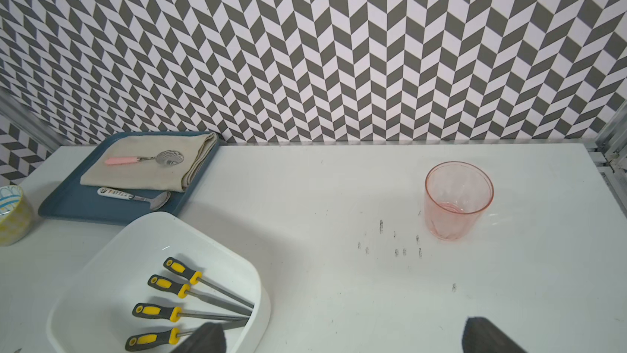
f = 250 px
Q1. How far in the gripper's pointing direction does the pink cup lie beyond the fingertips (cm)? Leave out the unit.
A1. 22.7

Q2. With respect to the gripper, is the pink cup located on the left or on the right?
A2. right

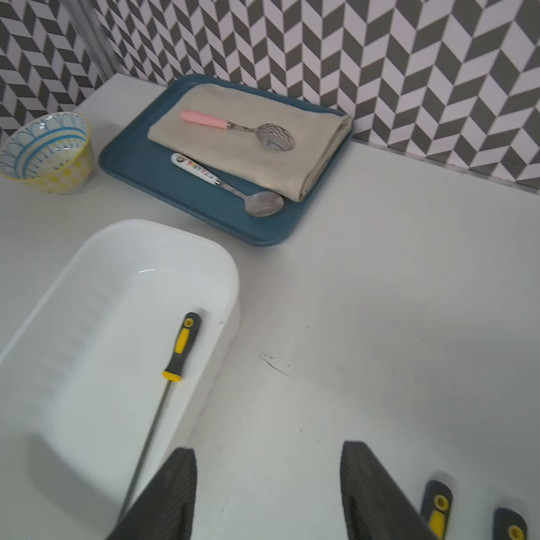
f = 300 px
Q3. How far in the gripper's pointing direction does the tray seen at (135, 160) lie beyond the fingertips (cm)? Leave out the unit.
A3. 38.0

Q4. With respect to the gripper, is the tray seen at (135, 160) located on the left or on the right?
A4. left

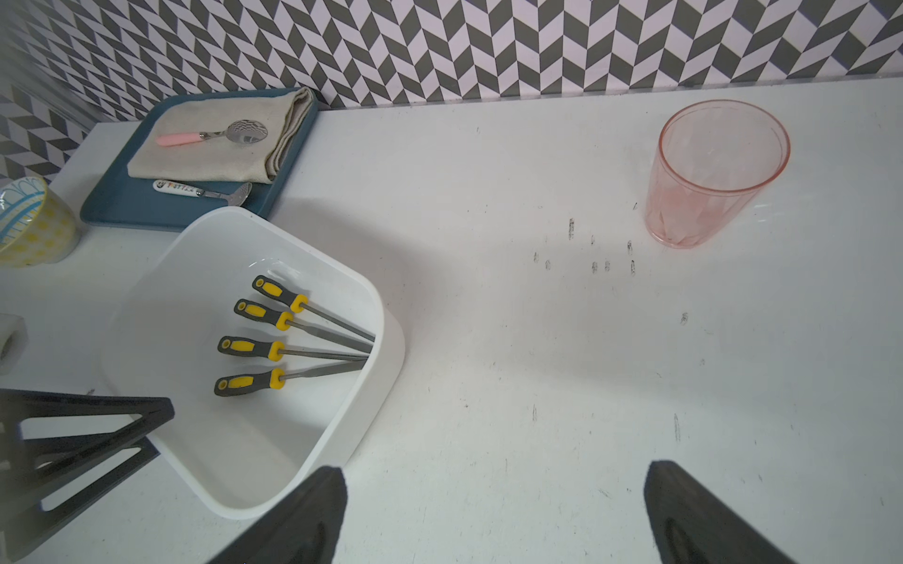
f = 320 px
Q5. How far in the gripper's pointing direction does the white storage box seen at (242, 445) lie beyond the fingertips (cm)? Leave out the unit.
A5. 12.3

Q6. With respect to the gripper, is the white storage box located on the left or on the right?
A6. left

